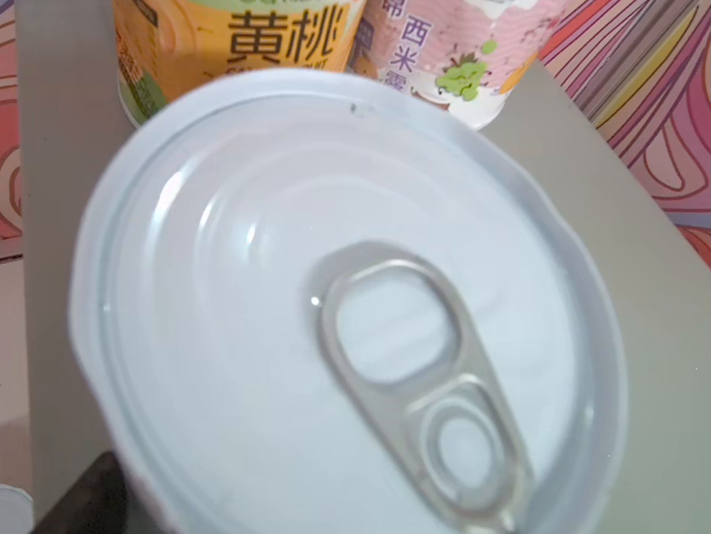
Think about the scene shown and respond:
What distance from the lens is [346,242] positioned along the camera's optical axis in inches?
2.74

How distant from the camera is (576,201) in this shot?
0.598 ft

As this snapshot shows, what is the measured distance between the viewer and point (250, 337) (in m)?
0.059

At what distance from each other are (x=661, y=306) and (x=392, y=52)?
4.51 inches

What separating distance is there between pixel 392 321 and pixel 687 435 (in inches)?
4.83

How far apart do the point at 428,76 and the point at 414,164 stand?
8.8 cm

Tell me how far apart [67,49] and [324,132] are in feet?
0.410

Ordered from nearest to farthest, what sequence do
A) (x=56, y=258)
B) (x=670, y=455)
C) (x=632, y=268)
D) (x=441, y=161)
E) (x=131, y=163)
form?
(x=131, y=163)
(x=441, y=161)
(x=56, y=258)
(x=670, y=455)
(x=632, y=268)

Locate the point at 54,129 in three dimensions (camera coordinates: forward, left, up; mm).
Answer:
(133, 91, 39)

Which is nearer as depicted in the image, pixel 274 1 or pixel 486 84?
pixel 274 1

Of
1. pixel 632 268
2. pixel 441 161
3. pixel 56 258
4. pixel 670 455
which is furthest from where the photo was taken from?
pixel 632 268

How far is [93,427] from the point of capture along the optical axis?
0.339 ft

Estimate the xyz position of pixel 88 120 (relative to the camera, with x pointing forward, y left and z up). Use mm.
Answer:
(138, 84, 43)

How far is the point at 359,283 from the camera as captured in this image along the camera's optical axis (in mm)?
67

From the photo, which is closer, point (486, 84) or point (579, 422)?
point (579, 422)

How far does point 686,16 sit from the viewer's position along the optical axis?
635 mm

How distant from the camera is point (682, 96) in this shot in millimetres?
669

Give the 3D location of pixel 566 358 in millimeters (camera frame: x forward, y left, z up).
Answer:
(74, -29, -11)

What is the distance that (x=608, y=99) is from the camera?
0.751 metres

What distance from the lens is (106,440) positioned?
10.3cm

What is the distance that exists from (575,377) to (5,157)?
496 mm

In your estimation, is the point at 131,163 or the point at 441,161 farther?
the point at 441,161

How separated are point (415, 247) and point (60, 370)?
86 mm
